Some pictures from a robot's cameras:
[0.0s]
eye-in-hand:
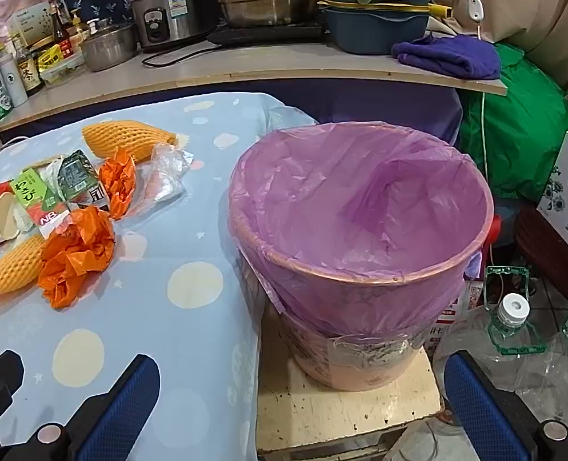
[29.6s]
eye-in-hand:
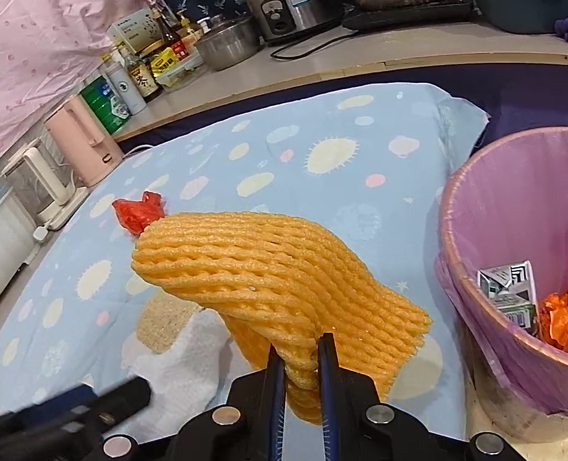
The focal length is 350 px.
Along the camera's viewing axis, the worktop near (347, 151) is 15.2 inches out.
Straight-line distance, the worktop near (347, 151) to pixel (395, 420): 13.6 inches.
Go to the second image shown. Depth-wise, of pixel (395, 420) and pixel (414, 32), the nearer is pixel (395, 420).
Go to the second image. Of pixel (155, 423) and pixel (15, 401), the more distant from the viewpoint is pixel (15, 401).
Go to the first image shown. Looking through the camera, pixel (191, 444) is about 7.5 inches away.
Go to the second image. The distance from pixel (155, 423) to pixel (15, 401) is 10.3 inches.
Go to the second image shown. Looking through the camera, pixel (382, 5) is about 24.4 inches away.
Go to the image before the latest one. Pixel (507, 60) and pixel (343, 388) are 34.3 inches apart.
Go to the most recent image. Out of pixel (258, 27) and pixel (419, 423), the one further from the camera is pixel (258, 27).
